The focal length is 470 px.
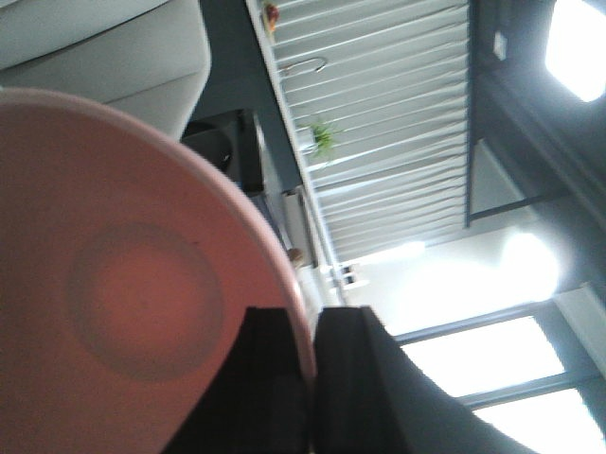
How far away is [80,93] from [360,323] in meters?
1.012

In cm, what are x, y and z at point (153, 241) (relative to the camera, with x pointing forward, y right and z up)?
(15.0, -4.7, -0.8)

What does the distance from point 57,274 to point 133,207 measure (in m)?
0.038

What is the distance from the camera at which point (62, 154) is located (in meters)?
0.127

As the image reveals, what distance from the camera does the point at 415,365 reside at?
8.3cm

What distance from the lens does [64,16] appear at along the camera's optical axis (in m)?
0.873

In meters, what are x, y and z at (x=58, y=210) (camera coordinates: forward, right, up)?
(0.144, -0.074, 0.002)

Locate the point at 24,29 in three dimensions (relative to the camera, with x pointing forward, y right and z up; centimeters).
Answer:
(86.0, -50.6, 34.1)

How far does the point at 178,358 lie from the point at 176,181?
0.064 metres

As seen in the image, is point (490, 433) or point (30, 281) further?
point (30, 281)

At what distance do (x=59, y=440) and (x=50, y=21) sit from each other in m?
0.924

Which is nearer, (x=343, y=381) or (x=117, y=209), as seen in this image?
(x=343, y=381)

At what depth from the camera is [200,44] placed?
103.3 cm

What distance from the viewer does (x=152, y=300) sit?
154 millimetres

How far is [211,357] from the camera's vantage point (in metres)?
0.154

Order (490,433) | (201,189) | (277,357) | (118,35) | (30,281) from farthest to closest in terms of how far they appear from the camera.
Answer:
(118,35), (30,281), (201,189), (277,357), (490,433)

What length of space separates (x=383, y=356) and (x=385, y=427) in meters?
0.014

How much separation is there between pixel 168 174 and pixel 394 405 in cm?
8.6

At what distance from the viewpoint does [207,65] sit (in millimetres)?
1068

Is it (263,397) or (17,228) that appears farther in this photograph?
(17,228)

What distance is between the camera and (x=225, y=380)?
8.4 cm

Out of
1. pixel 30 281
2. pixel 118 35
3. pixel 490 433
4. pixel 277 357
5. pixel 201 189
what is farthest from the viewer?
pixel 118 35

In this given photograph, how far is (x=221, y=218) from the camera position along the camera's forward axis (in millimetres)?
135
